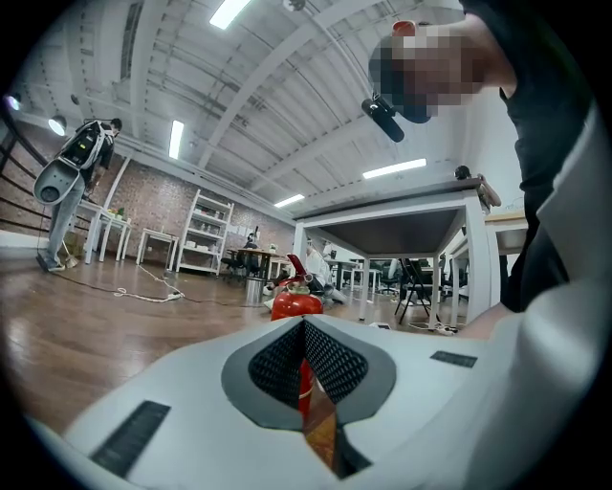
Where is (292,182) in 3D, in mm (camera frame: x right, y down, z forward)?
(-324, -1779, 4101)

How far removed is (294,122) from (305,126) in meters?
0.219

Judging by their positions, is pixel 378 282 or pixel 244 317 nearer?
pixel 244 317

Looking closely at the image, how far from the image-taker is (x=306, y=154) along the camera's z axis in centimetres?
259.4

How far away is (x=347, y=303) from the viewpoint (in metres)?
2.194

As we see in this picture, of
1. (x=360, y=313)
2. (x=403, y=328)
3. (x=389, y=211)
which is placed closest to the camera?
(x=389, y=211)

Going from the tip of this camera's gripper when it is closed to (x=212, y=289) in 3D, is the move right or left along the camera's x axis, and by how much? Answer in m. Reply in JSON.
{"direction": "left", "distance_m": 1.326}

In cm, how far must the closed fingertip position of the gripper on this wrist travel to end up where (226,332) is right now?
95.8

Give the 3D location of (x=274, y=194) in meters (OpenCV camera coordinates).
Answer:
(-0.947, -1.597, 4.685)

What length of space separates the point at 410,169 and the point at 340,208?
11.419 feet

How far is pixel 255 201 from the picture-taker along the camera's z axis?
4630 mm

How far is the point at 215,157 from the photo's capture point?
3.071m

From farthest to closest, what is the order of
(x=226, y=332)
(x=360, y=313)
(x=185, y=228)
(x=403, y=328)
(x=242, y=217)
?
(x=242, y=217) → (x=185, y=228) → (x=360, y=313) → (x=403, y=328) → (x=226, y=332)

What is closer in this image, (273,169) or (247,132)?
(247,132)

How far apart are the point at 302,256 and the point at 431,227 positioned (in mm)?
659

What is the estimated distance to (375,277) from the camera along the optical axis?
14.389 ft

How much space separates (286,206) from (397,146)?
3.958 m

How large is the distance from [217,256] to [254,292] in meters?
2.262

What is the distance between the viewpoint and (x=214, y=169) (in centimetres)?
357.0

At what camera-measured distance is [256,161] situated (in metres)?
3.243

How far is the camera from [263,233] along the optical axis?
16.135 ft

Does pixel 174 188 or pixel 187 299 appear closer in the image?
pixel 187 299

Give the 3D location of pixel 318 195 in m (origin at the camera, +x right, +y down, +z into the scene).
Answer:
(0.510, -1.499, 4.515)

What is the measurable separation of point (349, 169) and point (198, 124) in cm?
351.8

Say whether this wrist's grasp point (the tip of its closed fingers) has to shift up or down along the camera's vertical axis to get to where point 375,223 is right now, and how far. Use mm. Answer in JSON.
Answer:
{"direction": "up", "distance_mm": 144}

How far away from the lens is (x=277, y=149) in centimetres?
283.8

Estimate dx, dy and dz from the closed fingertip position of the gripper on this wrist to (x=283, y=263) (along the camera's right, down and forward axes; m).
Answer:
(-0.707, 0.719, 4.985)
